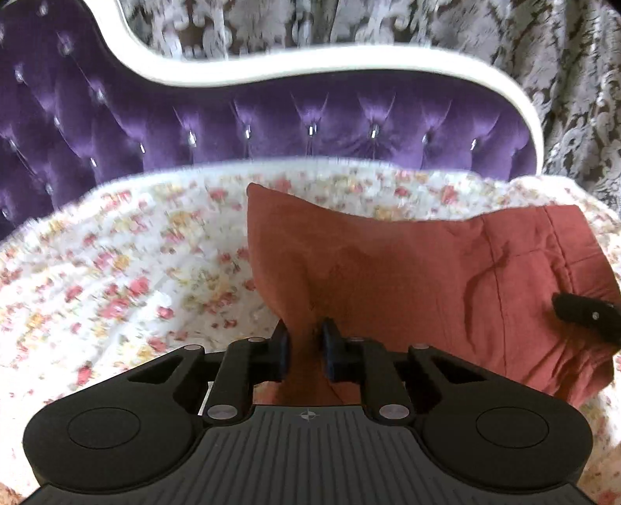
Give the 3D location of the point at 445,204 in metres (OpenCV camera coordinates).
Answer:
(0.174, -0.063, 0.343)

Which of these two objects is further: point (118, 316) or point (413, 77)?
point (413, 77)

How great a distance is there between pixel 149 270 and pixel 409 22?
0.494 m

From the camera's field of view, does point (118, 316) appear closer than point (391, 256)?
No

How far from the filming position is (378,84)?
1.165 feet

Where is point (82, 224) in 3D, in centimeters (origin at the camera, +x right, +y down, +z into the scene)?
(-31.4, -4.1, 30.9)

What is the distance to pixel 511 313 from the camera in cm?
14.7

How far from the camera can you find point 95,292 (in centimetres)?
22.2

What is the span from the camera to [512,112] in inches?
14.44

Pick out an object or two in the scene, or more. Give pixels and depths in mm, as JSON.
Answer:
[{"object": "purple tufted headboard", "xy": [291, 119], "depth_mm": 384}, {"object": "floral bedspread", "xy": [114, 272], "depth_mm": 244}]

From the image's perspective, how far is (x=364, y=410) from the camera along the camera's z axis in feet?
0.202

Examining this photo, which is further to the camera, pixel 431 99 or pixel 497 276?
pixel 431 99

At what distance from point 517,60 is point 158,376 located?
0.658 m

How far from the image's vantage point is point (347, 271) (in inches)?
6.31

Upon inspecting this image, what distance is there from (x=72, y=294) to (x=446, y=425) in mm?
318

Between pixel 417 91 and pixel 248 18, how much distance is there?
297 millimetres

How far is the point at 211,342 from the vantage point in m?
0.195

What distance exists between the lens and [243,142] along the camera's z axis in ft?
1.325
